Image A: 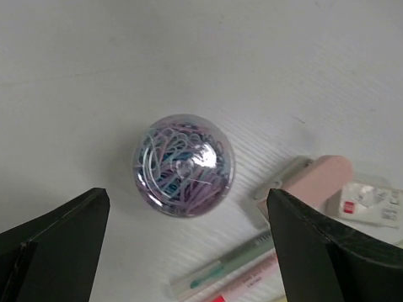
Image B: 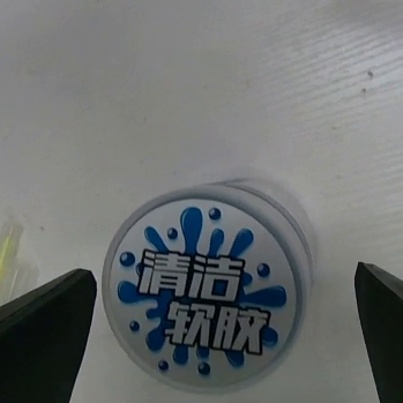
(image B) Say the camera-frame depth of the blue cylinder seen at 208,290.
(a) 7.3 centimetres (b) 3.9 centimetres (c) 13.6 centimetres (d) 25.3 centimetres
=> (c)
